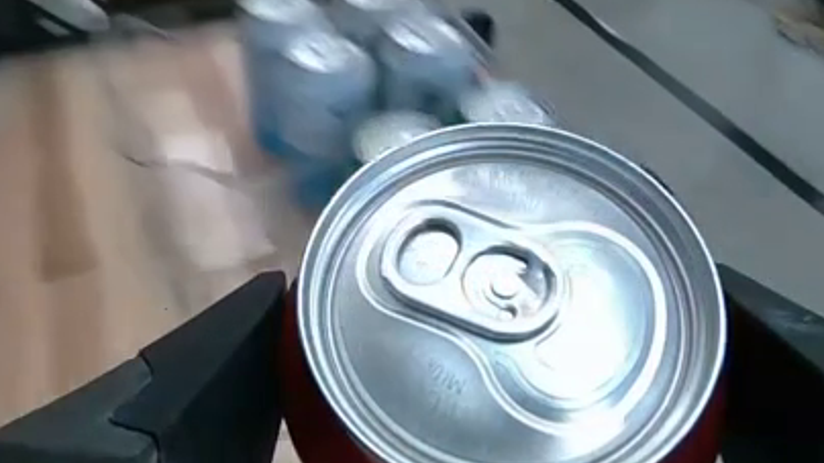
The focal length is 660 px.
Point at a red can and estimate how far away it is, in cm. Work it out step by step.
Position in the image: (506, 333)
Opposite edges: (284, 339), (725, 339)
Size in the image = 725 - 284 = 441 px
Actual size ≈ 5.7 cm
Distance from the camera = focal length * actual size / size in the image = 660 * 5.7 / 441 = 8.5 cm
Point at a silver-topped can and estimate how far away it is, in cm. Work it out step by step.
Position in the image: (498, 103)
Opposite edges: (459, 100), (541, 104)
Size in the image = sqrt((541 - 459)^2 + (104 - 100)^2) = 82 px
Actual size ≈ 4.8 cm
Distance from the camera = focal length * actual size / size in the image = 660 * 4.8 / 82 = 38.6 cm
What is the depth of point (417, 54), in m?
0.427
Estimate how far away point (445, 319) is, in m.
0.086
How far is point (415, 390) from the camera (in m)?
0.081
